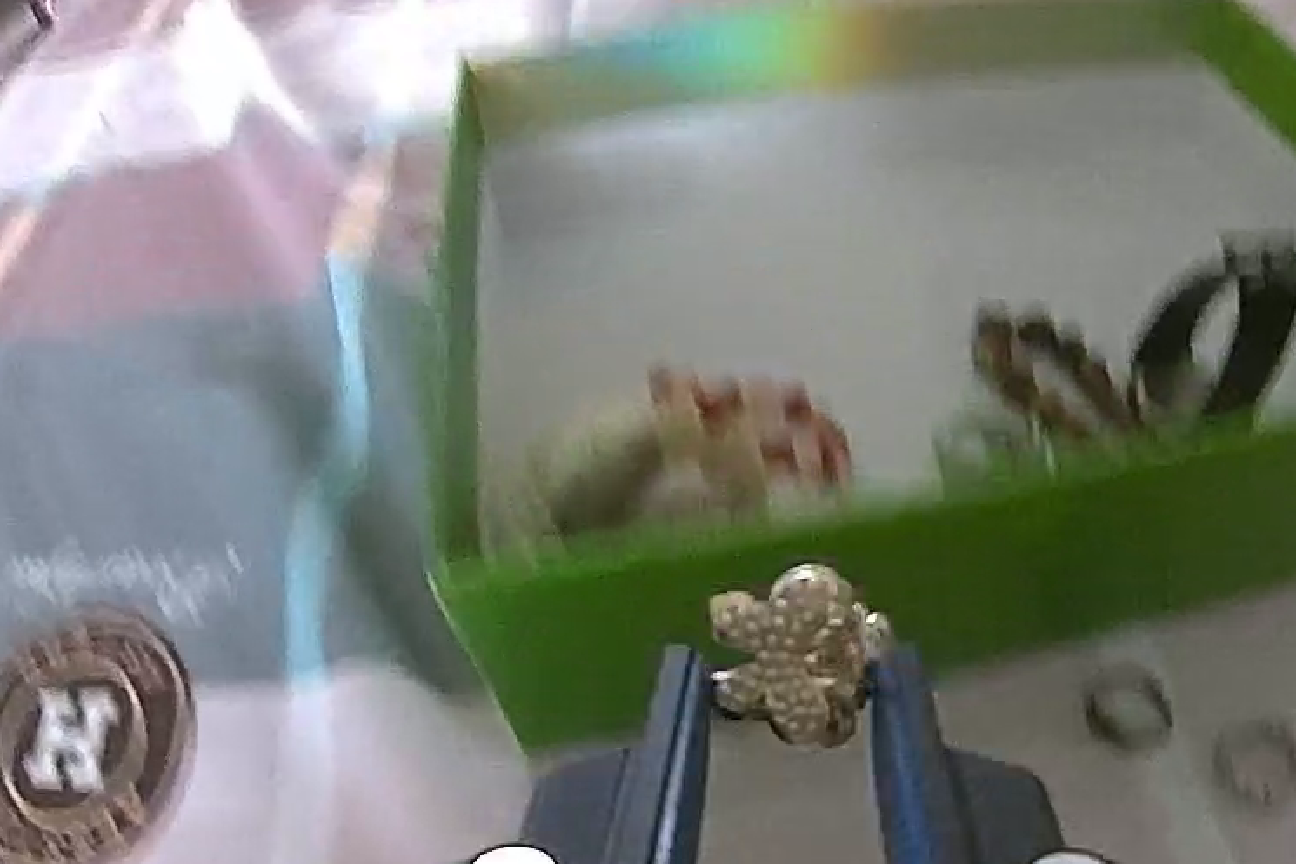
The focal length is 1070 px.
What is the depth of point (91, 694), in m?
0.242
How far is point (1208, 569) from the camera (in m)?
0.240
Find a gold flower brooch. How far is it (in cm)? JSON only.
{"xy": [797, 651], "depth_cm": 12.3}
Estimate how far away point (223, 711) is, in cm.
24.1
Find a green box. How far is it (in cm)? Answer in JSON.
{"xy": [1011, 581], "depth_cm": 22.0}
